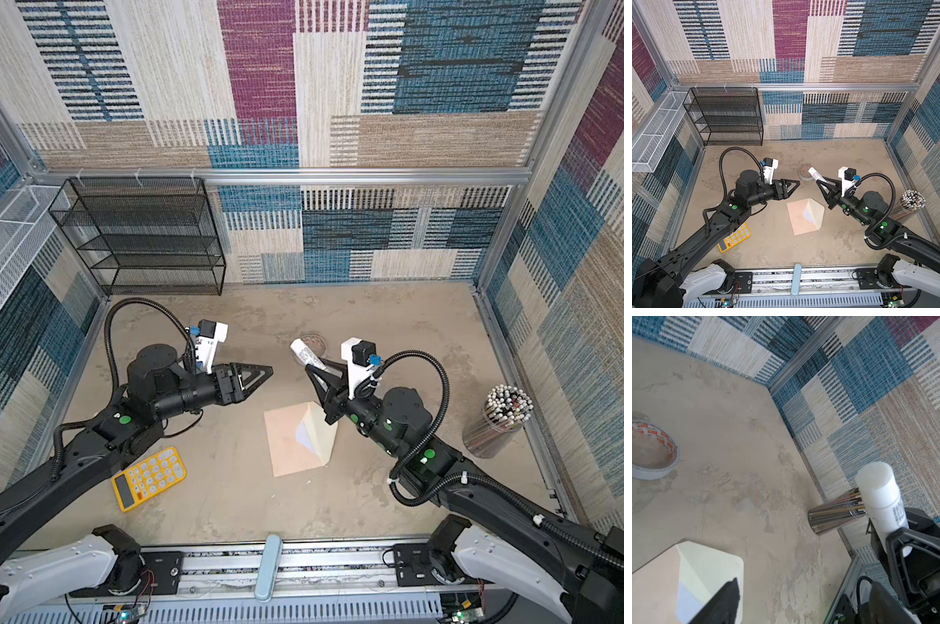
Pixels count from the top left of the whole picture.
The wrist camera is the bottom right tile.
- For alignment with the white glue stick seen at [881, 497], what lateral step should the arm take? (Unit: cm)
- 5.1 cm to the right
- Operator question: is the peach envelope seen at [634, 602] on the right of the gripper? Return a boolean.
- false
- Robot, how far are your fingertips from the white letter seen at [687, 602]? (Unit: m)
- roughly 0.267 m
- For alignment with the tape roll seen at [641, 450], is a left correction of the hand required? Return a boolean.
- true
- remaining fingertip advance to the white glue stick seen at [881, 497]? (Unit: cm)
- roughly 4.3 cm
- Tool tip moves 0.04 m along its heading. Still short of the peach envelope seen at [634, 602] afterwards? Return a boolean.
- true
